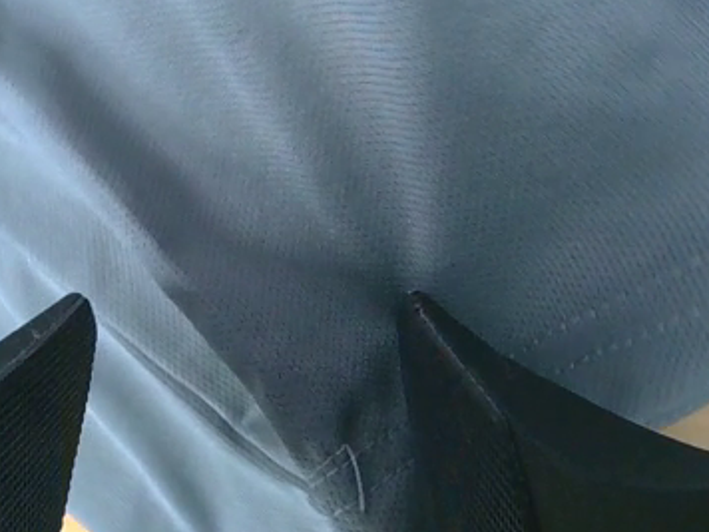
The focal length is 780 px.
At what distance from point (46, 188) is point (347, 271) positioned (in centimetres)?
7.5

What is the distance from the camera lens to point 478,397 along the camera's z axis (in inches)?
3.89

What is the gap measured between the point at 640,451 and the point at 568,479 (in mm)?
13

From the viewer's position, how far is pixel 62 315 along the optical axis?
0.428 feet

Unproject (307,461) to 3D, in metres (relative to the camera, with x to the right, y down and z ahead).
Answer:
(-0.010, 0.040, 0.166)

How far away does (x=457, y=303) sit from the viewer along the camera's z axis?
5.71 inches

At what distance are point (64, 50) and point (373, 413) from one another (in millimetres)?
99

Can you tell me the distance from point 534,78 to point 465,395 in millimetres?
50

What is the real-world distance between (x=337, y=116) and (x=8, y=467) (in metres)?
0.077

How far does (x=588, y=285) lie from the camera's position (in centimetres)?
13.4

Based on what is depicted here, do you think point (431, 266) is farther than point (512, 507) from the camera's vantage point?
Yes

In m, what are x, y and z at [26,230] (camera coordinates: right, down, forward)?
(-0.078, -0.008, 0.178)

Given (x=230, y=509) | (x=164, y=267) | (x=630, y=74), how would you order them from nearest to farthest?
1. (x=630, y=74)
2. (x=164, y=267)
3. (x=230, y=509)

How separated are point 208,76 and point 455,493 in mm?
85

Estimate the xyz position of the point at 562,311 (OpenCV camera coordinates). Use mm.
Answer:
(35, 8, 138)

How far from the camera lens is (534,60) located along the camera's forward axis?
121mm

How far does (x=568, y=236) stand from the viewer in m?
0.132

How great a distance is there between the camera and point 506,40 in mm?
121

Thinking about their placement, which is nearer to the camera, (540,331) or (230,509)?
(540,331)

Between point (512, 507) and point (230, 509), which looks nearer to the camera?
point (512, 507)

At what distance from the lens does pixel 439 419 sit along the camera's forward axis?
0.122 metres

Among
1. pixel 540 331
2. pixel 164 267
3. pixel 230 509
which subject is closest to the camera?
pixel 540 331

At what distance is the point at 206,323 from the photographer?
0.531 ft
